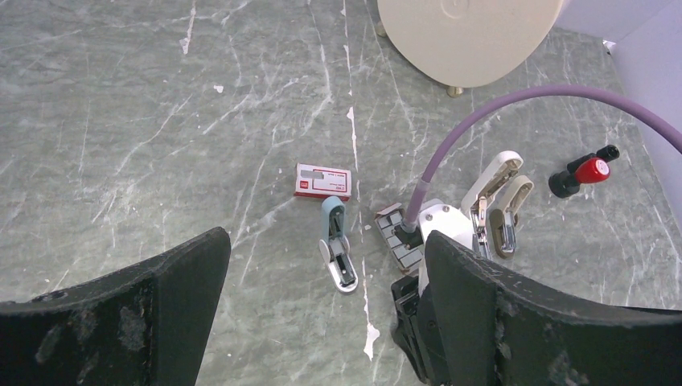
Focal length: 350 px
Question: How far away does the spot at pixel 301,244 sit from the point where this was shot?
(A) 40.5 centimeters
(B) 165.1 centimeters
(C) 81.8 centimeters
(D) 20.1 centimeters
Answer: (A)

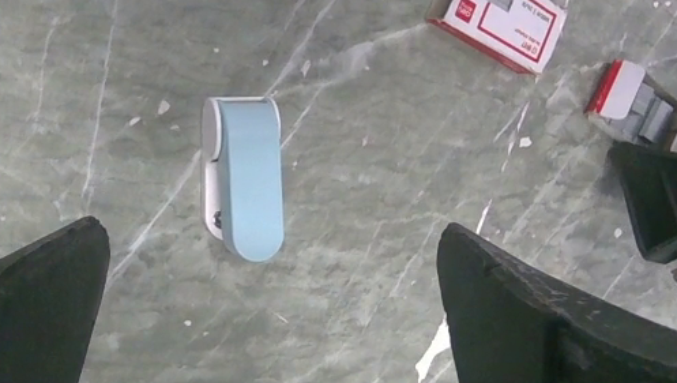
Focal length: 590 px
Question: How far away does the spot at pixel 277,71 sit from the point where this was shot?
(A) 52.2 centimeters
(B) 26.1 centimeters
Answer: (B)

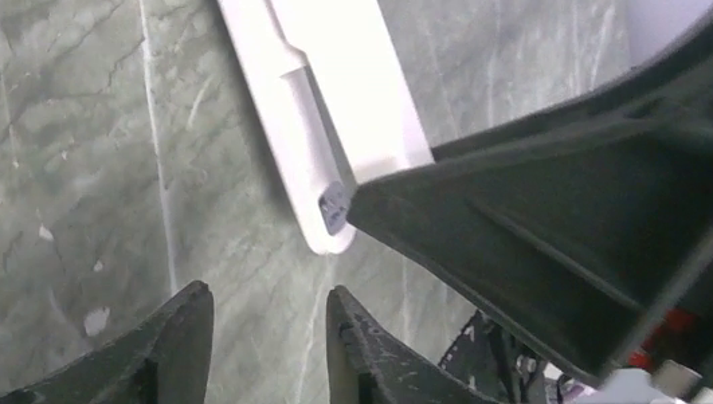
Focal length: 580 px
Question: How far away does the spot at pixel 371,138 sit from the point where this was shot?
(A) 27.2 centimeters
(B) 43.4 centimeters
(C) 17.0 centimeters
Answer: (C)

